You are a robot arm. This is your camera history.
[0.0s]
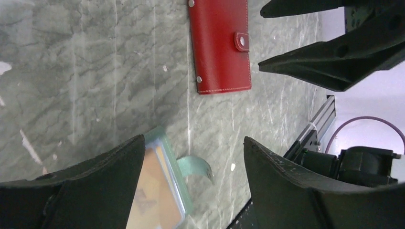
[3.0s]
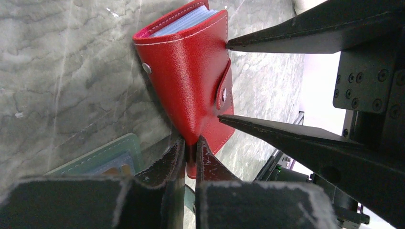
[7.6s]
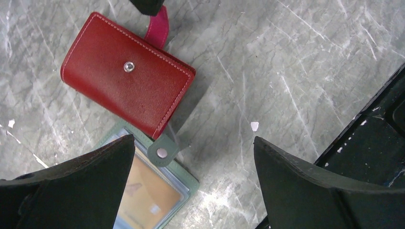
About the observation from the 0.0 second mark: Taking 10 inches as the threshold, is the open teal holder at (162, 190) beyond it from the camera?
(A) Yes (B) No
B
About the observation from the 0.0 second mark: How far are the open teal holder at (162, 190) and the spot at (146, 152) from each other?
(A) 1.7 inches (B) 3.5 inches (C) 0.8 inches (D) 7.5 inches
A
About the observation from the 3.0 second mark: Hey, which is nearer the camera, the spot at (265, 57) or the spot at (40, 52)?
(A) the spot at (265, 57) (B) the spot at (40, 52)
B
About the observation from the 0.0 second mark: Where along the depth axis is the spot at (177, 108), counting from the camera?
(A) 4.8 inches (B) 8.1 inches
B
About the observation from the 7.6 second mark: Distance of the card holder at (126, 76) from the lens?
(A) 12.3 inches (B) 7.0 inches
B
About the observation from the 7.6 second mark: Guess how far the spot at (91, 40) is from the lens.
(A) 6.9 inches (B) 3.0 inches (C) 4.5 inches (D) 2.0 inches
A
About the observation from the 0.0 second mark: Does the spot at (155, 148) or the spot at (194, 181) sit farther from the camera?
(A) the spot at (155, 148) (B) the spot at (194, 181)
B
